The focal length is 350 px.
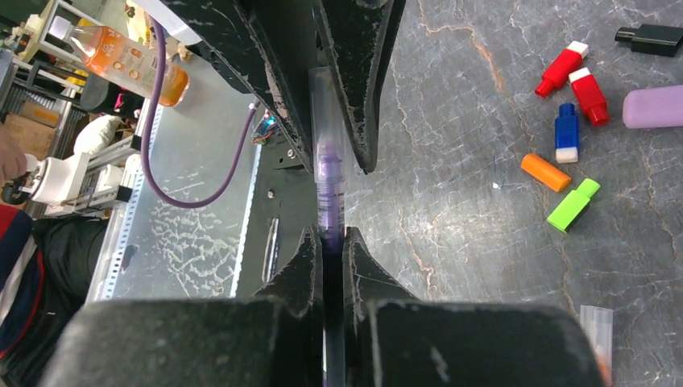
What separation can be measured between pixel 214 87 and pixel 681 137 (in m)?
0.58

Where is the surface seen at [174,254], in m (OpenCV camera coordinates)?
(-0.242, 0.087, 0.507)

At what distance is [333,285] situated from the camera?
0.309ft

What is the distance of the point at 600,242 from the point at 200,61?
0.67 m

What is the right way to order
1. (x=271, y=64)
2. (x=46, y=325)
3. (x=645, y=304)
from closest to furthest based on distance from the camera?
(x=271, y=64) → (x=645, y=304) → (x=46, y=325)

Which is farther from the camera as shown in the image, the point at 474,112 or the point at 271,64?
the point at 474,112

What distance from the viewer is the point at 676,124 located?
0.19 metres

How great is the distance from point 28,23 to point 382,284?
4084 millimetres

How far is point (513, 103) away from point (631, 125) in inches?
3.06

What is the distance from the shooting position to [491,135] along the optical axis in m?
0.27

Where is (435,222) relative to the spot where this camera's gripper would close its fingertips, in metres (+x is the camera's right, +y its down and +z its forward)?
(0.078, 0.005, 0.127)

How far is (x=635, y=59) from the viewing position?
22.3cm

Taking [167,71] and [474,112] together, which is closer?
[474,112]

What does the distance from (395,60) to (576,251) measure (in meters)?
0.24

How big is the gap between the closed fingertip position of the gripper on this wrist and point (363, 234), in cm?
17.0

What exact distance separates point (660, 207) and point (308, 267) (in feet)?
0.70

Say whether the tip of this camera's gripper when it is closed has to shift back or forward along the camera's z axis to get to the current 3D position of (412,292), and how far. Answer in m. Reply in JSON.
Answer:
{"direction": "forward", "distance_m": 0.122}

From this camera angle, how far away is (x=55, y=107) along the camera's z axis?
285.8cm

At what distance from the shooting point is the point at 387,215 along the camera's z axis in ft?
1.00

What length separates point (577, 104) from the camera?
0.24 m

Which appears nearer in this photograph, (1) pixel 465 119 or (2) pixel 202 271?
(1) pixel 465 119

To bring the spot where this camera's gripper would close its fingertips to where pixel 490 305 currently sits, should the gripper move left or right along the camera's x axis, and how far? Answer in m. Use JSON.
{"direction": "right", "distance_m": 0.016}

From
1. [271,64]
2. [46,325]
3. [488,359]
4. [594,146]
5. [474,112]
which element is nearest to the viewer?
[488,359]

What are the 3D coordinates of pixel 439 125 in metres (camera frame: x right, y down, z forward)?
(0.086, -0.060, 0.300)

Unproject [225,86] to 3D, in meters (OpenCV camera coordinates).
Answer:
(-0.183, -0.173, 0.557)

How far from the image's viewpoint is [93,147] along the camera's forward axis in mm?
2401

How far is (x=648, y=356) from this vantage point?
0.18m
